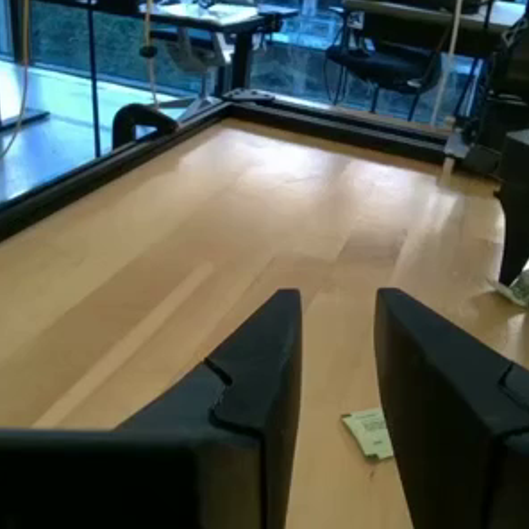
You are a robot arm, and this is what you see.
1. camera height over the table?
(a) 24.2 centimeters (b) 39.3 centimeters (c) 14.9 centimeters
(a) 24.2 centimeters
